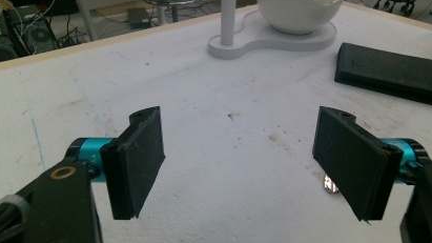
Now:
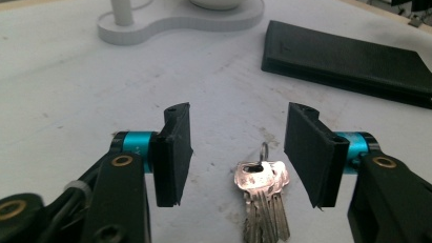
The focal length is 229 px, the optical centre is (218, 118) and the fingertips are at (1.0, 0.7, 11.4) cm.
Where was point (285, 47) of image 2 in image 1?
[356, 64]
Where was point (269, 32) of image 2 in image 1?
[341, 51]
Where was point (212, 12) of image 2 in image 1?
[292, 36]
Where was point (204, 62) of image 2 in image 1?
[287, 73]
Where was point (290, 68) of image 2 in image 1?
[360, 80]
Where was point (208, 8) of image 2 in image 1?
[288, 33]
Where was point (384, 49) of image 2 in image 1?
out of view
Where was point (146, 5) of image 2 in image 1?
[241, 30]
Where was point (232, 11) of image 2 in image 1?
[308, 35]
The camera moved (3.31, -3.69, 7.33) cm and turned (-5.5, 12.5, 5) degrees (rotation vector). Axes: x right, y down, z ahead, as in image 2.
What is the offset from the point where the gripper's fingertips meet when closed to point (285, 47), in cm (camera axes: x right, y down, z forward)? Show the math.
Match in image 1: (356, 64)
Lens distortion: small
With the camera's turn undone = (356, 64) rotated by (5.5, -12.5, -5) degrees = (292, 38)
Shift in y = 38 − 47 = -9 px, too small to triangulate
Depth ≈ 25.2 cm
Right of the camera = (x − centre x) × depth ÷ focal length = (285 − 218) × 25.2 ÷ 229 = 7.4 cm
Down from the camera = (y − centre y) × depth ÷ focal length = (47 − 118) × 25.2 ÷ 229 = -7.8 cm
From the fingertips = (right, down, depth) − fingertips = (7.4, -7.8, 25.2) − (1.0, 0.7, 11.4) = (6.4, -8.5, 13.8) cm
Would the fingertips close on that exact spot? no
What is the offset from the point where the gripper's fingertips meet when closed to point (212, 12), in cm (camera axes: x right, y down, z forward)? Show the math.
Match in image 1: (292, 36)
Lens distortion: small
With the camera's turn undone = (292, 36) rotated by (5.5, -12.5, -5) degrees = (233, 10)
Shift in x = 233 − 212 = 21 px
Pixels from centre = 233 − 218 = 15 px
Depth = (focal length × move right − pixels from centre × move ahead) ÷ shift = (229 × 3.31 − 15 × 7.33) ÷ 21 = (757.99 − 109.95) ÷ 21 = 648.04 ÷ 21 = 30.9 cm
Right of the camera ≈ -0.8 cm
Down from the camera ≈ -14.5 cm
From the fingertips = (right, down, depth) − fingertips = (-0.8, -14.5, 30.9) − (1.0, 0.7, 11.4) = (-1.8, -15.2, 19.5) cm
Would the fingertips close on that exact spot? no
